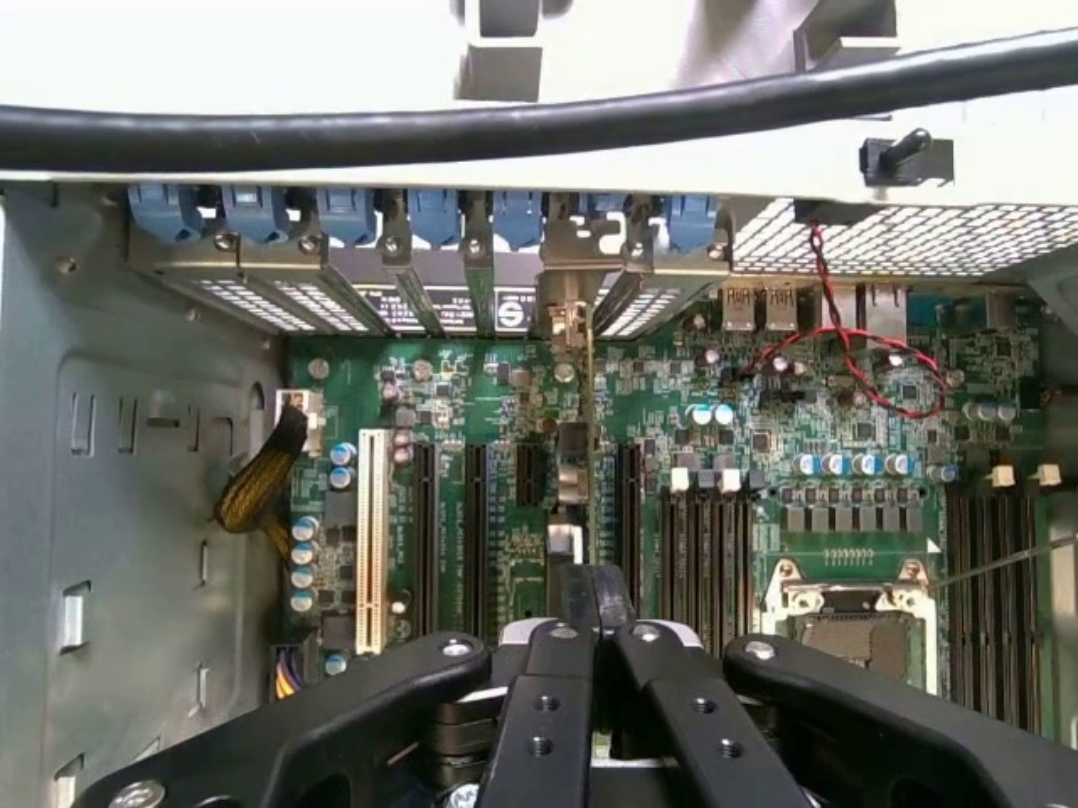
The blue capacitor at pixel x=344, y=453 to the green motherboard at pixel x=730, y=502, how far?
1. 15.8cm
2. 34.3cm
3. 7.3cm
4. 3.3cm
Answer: 1.
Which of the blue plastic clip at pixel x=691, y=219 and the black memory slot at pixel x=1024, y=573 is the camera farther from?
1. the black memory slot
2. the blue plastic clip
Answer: 1.
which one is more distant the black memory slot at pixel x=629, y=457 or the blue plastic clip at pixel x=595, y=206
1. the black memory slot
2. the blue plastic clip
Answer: 1.
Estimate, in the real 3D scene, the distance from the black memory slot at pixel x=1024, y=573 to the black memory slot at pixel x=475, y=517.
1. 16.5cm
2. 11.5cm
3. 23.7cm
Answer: 3.
